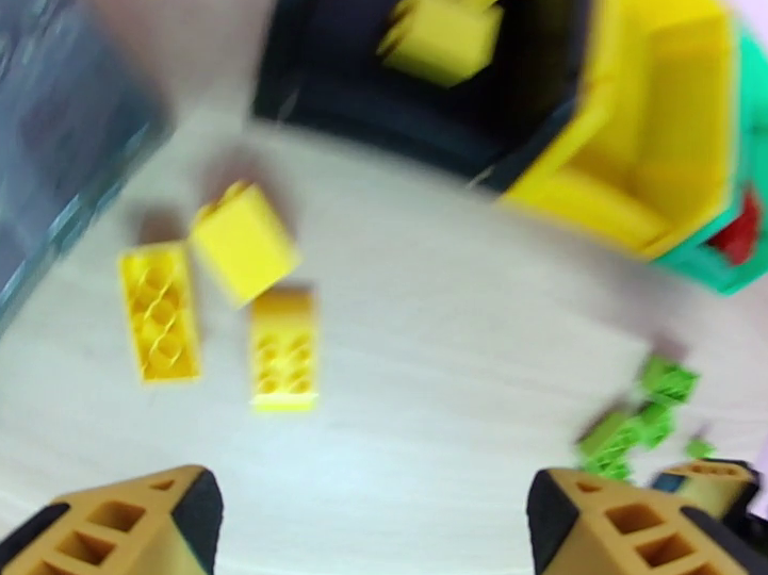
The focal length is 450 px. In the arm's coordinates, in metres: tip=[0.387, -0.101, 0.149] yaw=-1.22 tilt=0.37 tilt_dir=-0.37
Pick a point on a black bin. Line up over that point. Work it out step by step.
Black bin: at (314, 92)
Spot straight below the gripper: (308, 327)
Offset right in the image ≈ 0.000 m
Offset up in the image ≈ 0.101 m
Image right, in the arm's axes = (cos(yaw), sin(yaw)) = (cos(-1.22), sin(-1.22)) = (0.344, -0.939)
Image up, in the arm's axes = (-sin(yaw), cos(yaw)) = (0.939, 0.344)
Move = offset right × image right + offset up × image up = 0.000 × (0.344, -0.939) + 0.101 × (0.939, 0.344) = (0.095, 0.035) m
Target = tip + move = (0.387, -0.101) + (0.095, 0.035) = (0.482, -0.066) m
Distance to move = √(0.095² + 0.035²) = 0.101 m
Already lined up (within 0.02 m)? 0.101 ≥ 0.02, so no
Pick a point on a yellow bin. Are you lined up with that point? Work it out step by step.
Yellow bin: at (655, 132)
Spot straight below the gripper: (308, 327)
Offset right in the image ≈ 0.218 m
Offset up in the image ≈ 0.109 m
Image right, in the arm's axes = (cos(yaw), sin(yaw)) = (cos(-1.22), sin(-1.22)) = (0.344, -0.939)
Image up, in the arm's axes = (-sin(yaw), cos(yaw)) = (0.939, 0.344)
Move = offset right × image right + offset up × image up = 0.218 × (0.344, -0.939) + 0.109 × (0.939, 0.344) = (0.177, -0.167) m
Target = tip + move = (0.387, -0.101) + (0.177, -0.167) = (0.564, -0.268) m
Distance to move = √(0.177² + (-0.167)²) = 0.243 m
Lined up (within 0.02 m)? 0.243 ≥ 0.02, so no
